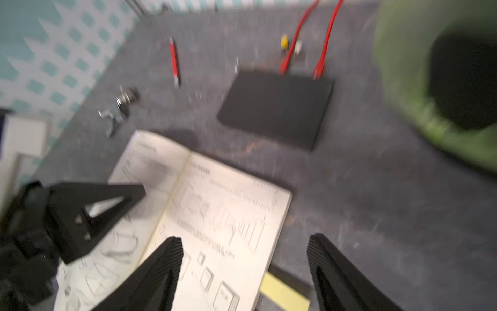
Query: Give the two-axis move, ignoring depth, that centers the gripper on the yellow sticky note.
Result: 0.033 metres right / 0.128 metres down
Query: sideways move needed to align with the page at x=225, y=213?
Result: 0.029 metres left
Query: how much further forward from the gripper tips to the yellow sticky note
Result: 0.047 metres
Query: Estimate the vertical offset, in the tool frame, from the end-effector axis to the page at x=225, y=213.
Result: 0.097 metres down
